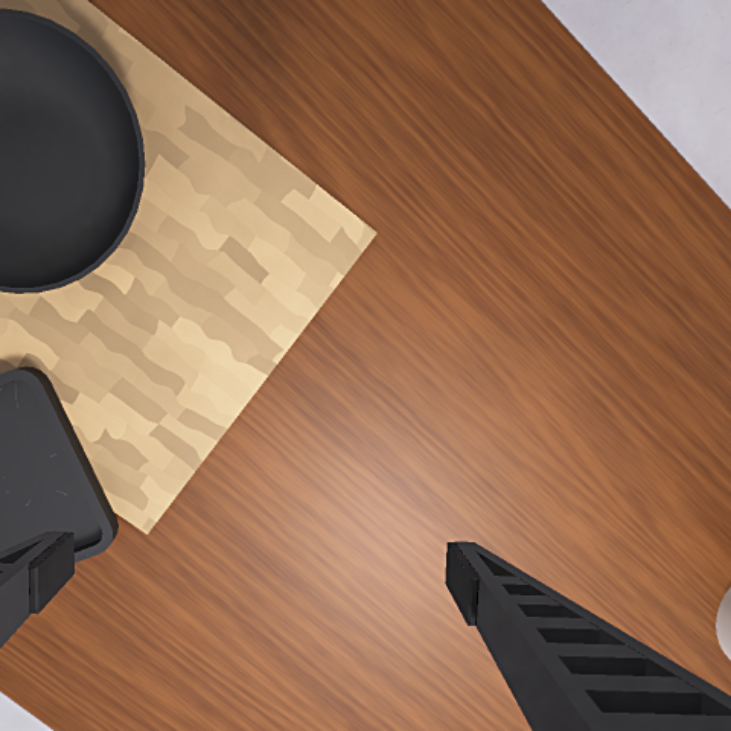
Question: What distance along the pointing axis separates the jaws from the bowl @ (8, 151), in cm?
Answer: 16.6

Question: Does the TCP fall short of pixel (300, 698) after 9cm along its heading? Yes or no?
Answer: Yes

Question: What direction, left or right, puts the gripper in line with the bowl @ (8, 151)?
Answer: left

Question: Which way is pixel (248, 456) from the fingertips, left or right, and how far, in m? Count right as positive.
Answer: -0.024

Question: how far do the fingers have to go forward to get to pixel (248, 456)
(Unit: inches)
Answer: 7.4

